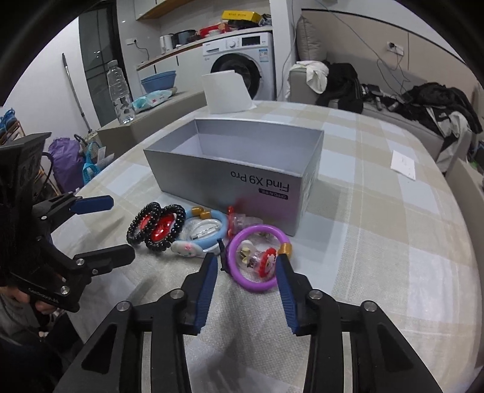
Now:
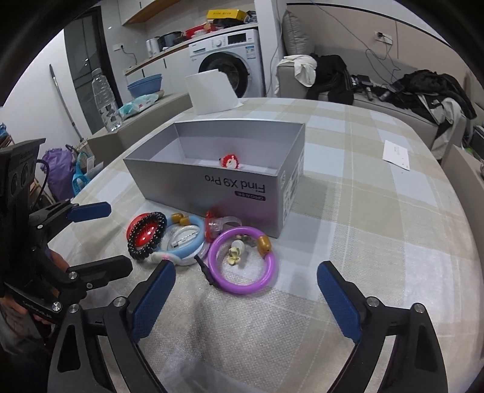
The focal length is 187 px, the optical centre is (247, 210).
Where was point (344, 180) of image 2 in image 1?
[355, 186]
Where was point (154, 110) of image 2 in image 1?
[167, 106]
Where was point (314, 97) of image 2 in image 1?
[324, 104]
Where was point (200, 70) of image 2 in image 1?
[213, 70]
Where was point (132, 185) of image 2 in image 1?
[147, 177]
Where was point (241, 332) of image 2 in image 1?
[260, 322]
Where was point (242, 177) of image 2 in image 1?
[268, 175]
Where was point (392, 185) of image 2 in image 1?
[399, 193]
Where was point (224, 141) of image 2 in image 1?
[243, 141]
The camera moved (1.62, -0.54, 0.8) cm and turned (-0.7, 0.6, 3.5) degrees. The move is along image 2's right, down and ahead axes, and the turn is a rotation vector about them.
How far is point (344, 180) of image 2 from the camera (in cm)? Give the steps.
Same point in image 1: (355, 186)
Lens distortion: too large to triangulate
Depth by eye ≈ 19.6 cm
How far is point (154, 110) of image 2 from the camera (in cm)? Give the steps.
Same point in image 1: (167, 106)
Lens distortion: too large to triangulate
Depth by eye ≈ 46.8 cm
